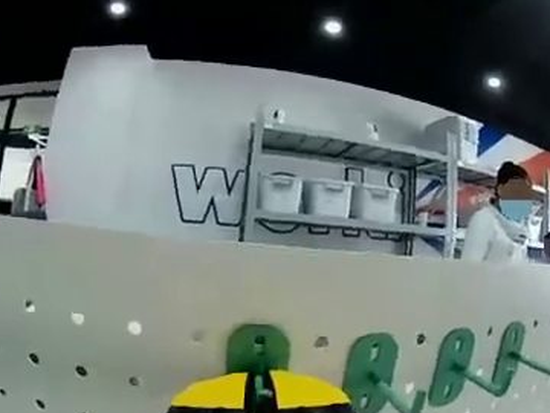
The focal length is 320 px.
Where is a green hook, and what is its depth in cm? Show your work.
Position in the image: (257, 347)
Edges: (226, 348), (289, 348)
Apparent size = 289 - 226 = 63 px
Physical size ~ 2.5 cm
Distance = focal length * physical size / apparent size = 320 * 2.5 / 63 = 12.7 cm
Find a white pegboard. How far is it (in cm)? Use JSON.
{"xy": [31, 337], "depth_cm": 11.5}
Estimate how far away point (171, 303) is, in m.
0.121
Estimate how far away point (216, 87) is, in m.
2.541
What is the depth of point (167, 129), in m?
2.470
